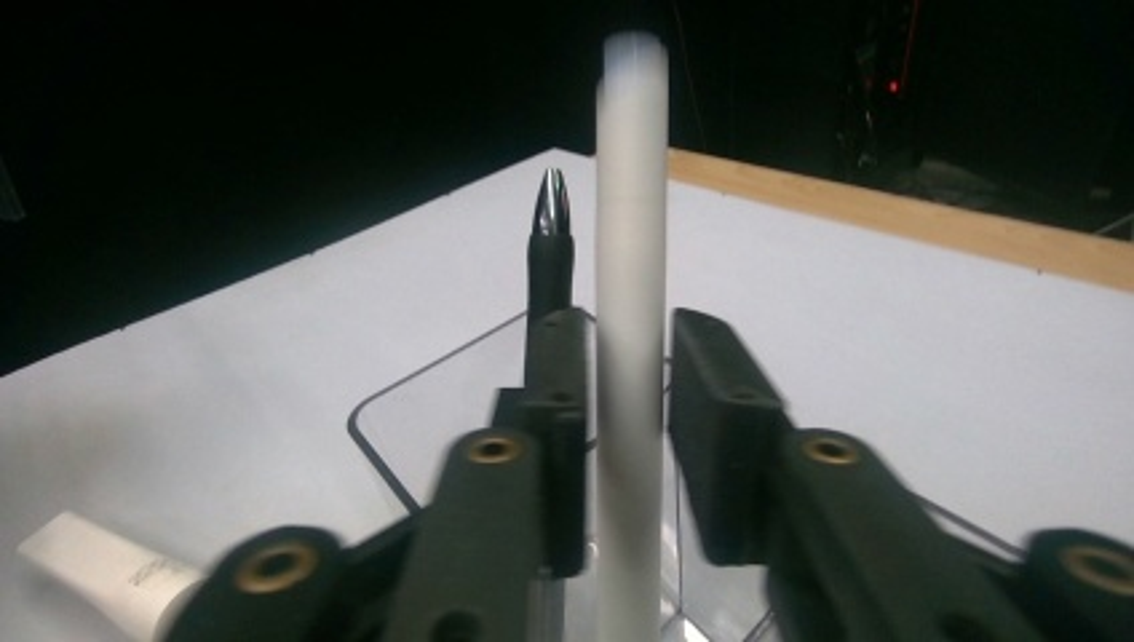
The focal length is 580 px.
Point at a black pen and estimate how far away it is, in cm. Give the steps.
Pixel: (549, 255)
Opposite edges: (528, 246), (573, 246)
Size in pixels = 573 - 528 = 45 px
Physical size ≈ 1.1 cm
Distance from the camera = focal length · physical size / size in pixels = 580 · 1.1 / 45 = 14.2 cm
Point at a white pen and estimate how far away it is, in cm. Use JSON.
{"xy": [632, 335], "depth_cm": 9.2}
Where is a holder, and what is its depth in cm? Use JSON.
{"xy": [439, 389], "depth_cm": 29.3}
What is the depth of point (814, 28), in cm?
138.2
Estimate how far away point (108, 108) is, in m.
0.490
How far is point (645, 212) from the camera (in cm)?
8.9
